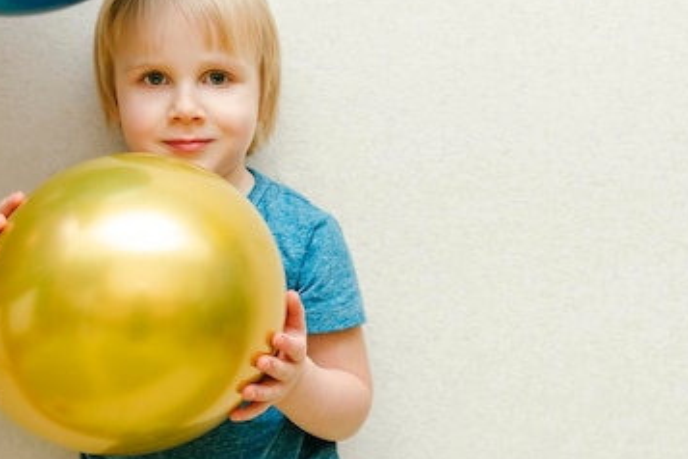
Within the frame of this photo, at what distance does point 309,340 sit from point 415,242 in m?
0.18

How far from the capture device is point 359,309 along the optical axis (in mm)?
1028

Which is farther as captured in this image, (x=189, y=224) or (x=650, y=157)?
(x=650, y=157)

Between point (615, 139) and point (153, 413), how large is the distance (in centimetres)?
61

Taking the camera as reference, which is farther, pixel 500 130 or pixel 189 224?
pixel 500 130

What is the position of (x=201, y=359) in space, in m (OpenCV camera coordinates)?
(-0.10, 0.09, 0.74)

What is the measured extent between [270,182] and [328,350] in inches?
6.8

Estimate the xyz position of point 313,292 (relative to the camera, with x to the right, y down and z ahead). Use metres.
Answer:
(-0.03, 0.06, 1.00)

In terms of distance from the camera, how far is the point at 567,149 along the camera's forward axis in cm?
113

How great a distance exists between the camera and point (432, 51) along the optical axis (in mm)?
1123

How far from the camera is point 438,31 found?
1123mm

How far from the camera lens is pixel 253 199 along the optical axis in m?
1.03

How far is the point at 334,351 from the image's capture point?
1.03 meters

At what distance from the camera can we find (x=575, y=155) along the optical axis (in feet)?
3.72

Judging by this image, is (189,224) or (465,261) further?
(465,261)

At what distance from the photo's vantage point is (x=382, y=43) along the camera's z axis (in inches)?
44.0

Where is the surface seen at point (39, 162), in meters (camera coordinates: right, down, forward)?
(-0.31, -0.07, 1.09)

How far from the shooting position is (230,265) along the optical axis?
29.3 inches

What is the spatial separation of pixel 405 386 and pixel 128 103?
403mm

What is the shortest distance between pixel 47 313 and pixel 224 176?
1.06ft

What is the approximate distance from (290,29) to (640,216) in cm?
40
